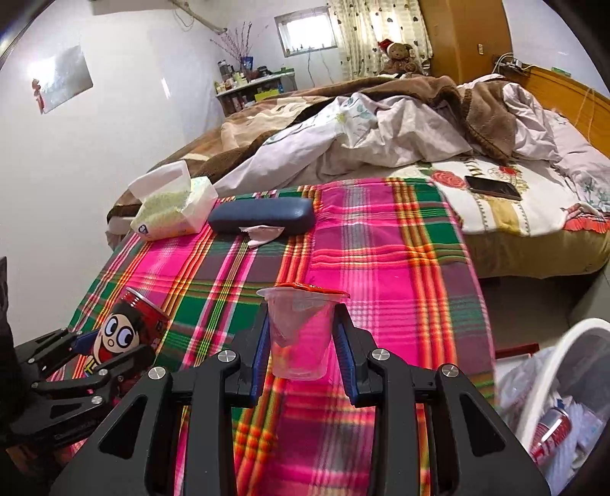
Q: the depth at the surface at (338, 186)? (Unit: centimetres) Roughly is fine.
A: 32
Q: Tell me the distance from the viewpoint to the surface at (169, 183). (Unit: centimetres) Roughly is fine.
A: 30
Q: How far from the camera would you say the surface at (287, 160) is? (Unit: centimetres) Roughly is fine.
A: 48
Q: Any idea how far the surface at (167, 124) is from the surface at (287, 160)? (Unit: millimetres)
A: 1572
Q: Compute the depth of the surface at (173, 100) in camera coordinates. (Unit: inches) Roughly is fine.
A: 55
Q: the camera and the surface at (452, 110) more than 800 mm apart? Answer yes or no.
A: no
